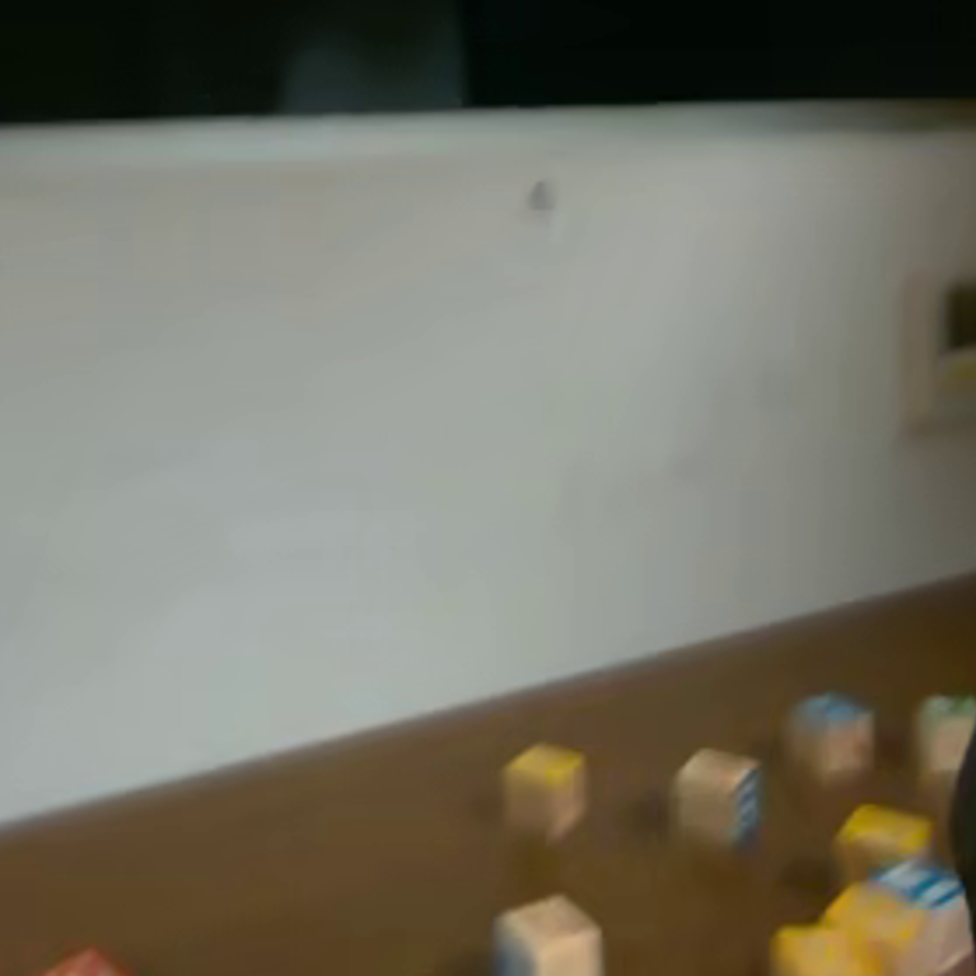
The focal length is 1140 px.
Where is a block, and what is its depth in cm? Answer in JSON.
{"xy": [543, 932], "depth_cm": 46.1}
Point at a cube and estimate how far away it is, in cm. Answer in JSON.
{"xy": [715, 788], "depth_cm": 57.4}
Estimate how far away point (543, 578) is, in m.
0.778
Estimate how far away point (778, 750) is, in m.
0.670
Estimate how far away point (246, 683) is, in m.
0.693
